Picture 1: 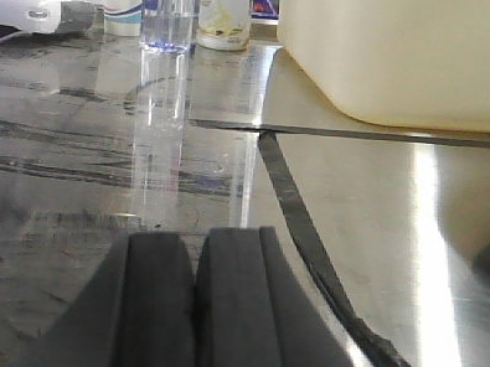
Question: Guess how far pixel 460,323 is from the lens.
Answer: 27.8 centimetres.

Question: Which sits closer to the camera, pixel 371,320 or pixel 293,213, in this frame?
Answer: Pixel 371,320.

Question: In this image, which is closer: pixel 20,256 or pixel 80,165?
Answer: Pixel 20,256.

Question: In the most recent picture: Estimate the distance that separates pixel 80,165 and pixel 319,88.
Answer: 28.9 centimetres.

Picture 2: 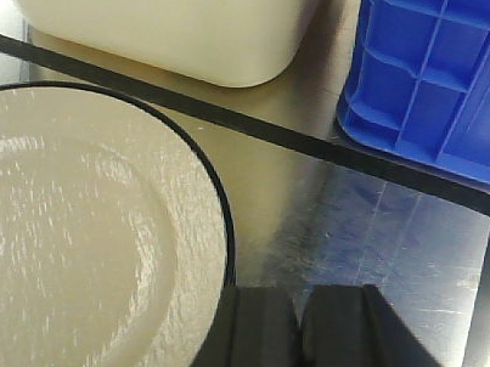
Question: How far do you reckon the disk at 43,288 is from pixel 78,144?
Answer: 8.7 centimetres.

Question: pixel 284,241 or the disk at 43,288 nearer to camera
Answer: The disk at 43,288.

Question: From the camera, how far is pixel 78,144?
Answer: 36.5 centimetres.

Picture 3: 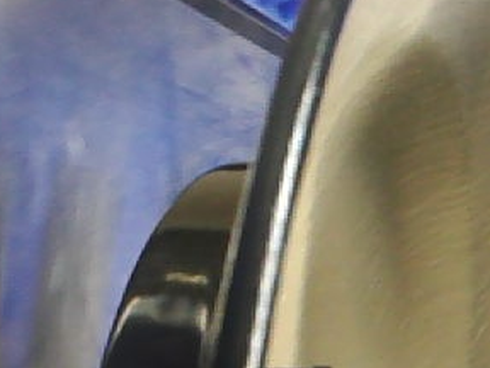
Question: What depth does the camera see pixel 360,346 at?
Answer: 21.7 centimetres.

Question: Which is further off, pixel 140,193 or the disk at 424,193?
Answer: Pixel 140,193.

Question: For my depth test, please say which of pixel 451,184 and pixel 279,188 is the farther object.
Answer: Pixel 451,184.

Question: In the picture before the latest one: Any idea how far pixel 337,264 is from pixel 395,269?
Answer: 3.8 centimetres.

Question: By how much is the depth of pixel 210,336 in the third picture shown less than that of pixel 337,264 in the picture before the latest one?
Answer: 30.0 centimetres.

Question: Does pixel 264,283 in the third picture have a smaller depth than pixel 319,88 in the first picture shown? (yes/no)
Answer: Yes.

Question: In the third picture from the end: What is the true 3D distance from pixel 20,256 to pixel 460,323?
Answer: 19.4 centimetres.

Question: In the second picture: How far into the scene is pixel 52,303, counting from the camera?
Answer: 32.5 centimetres.

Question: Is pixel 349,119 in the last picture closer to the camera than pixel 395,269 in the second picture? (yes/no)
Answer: Yes.

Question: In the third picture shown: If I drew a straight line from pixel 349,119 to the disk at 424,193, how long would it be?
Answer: 4.6 centimetres.

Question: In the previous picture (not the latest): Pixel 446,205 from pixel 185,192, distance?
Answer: 19.1 centimetres.

